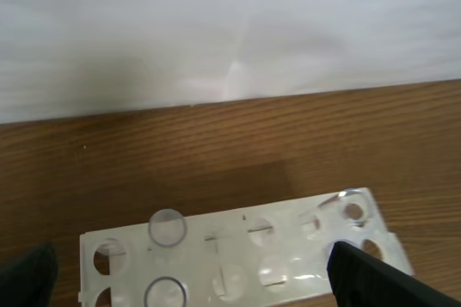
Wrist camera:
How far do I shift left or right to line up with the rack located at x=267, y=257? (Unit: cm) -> 4.0 cm right.
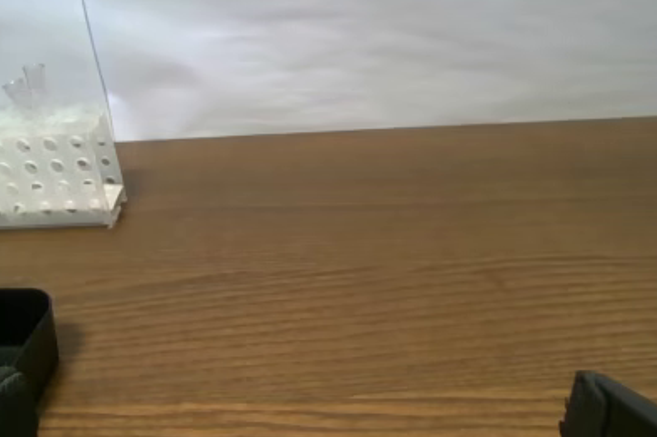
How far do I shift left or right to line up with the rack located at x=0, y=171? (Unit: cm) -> 24.9 cm left.
